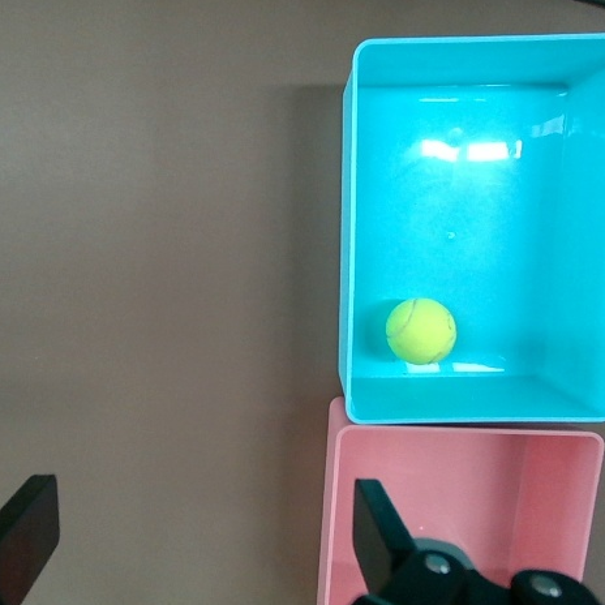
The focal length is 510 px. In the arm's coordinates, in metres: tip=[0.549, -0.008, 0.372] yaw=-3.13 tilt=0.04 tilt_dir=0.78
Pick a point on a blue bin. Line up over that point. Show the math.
Blue bin: pixel (347, 227)
Where the gripper would land: (240, 311)
Error right in the image ~ 0.102 m
Error up in the image ~ 0.086 m
Image right, in the arm's axes = (cos(yaw), sin(yaw)) = (cos(-3.13), sin(-3.13)) = (-1.000, -0.012)
Image up, in the arm's axes = (-sin(yaw), cos(yaw)) = (0.012, -1.000)
Move = error right * image right + error up * image up = 0.102 * (-1.000, -0.012) + 0.086 * (0.012, -1.000) = (-0.101, -0.087) m
Goal = tip + move = (0.549, -0.008) + (-0.101, -0.087) = (0.448, -0.095) m
Distance to move = sqrt((-0.101)**2 + (-0.087)**2) = 0.133 m
Lined up before moving (within 0.02 m)? 0.133 >= 0.02, so no
